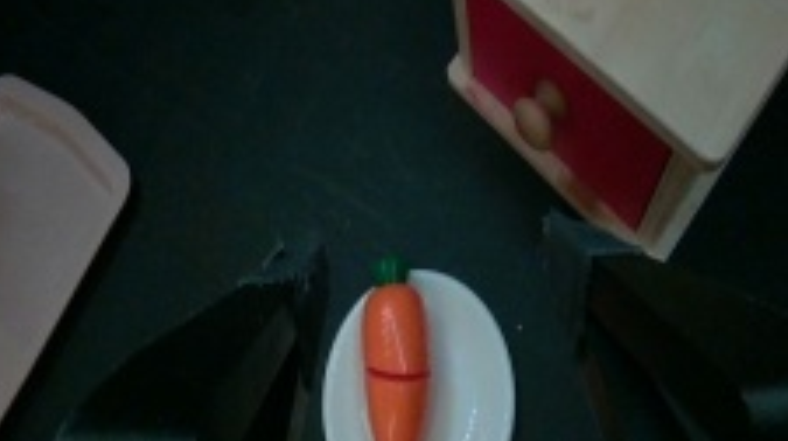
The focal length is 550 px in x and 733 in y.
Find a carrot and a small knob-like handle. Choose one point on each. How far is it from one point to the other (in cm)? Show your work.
Carrot: at (397, 330), depth: about 27.9 cm
Small knob-like handle: at (537, 117), depth: about 26.5 cm
Gap across the image: about 10.5 cm
Depth gap = 27.9 - 26.5 = 1.4 cm
Straight-line distance = sqrt(gap across the image^2 + depth gap^2) = sqrt(10.5^2 + 1.4^2) = 10.6 cm
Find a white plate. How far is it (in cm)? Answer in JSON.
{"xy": [471, 418], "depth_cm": 28.4}
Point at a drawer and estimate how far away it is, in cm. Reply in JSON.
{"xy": [600, 145], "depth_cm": 27.0}
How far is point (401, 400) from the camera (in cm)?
27.0
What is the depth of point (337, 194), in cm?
34.8
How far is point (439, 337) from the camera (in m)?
0.30
